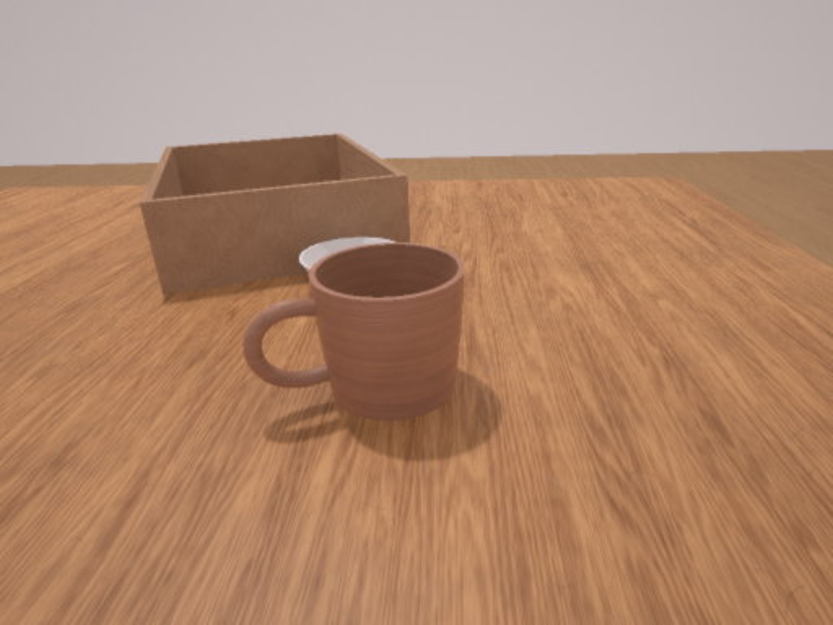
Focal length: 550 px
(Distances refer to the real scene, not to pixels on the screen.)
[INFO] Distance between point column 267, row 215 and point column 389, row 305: 25.2 centimetres
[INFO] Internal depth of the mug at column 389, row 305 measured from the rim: 7.1 centimetres
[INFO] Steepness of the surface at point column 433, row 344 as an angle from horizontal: 86°
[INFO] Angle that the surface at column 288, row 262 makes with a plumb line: 0°
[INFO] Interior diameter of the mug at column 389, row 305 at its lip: 8.0 centimetres
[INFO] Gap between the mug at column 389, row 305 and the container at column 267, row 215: 16.3 centimetres
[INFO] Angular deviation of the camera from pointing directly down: 64°
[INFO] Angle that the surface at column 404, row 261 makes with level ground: 88°
